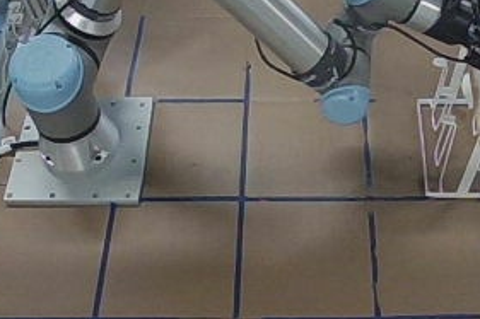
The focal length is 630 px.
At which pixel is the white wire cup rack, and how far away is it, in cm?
(456, 161), 121.2 cm
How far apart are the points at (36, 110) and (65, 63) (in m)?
0.093
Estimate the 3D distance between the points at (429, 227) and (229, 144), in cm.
42.2
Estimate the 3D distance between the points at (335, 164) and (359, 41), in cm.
27.2
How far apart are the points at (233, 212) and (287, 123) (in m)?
0.229
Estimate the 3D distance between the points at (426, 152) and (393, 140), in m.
0.070
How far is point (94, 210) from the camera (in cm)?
117.4
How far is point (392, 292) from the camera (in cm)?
108.5
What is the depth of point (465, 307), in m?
1.067
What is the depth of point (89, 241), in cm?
114.0
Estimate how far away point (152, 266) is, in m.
1.117
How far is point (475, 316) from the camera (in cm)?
106.1
